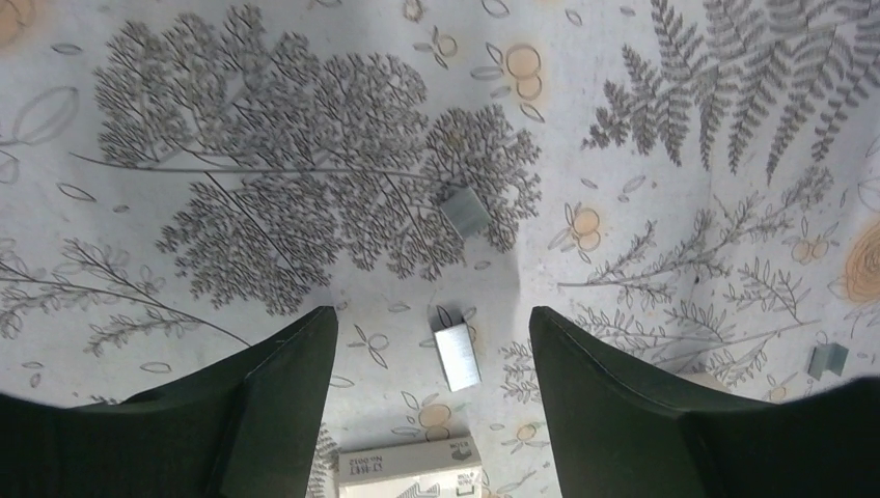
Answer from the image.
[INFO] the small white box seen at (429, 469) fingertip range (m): 0.065
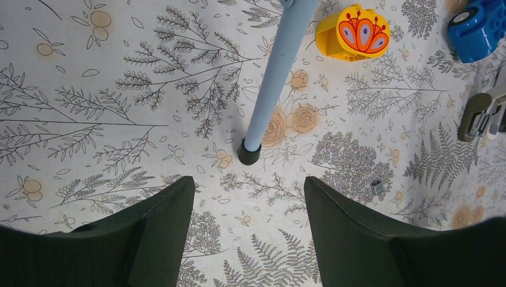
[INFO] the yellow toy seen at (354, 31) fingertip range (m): 0.172
